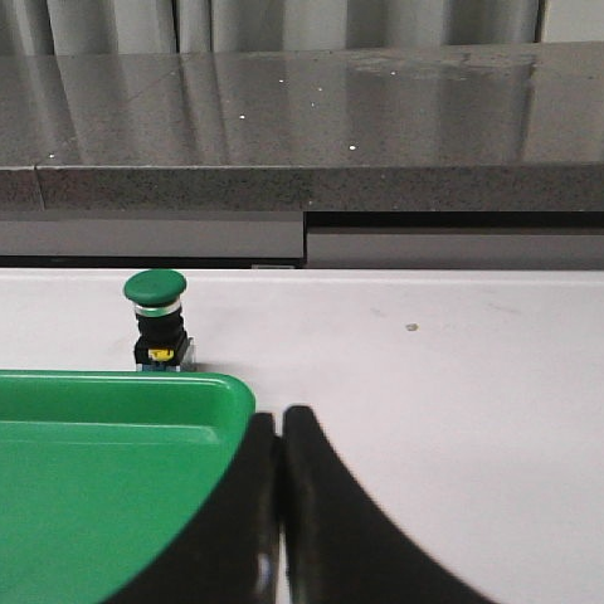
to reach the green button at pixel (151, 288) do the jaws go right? no
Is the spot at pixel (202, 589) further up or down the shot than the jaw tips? The spot at pixel (202, 589) is further down in the shot.
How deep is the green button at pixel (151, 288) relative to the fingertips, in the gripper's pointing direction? Something like 252 mm.
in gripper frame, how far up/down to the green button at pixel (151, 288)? Move 61 mm down.
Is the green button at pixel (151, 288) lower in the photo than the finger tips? No.
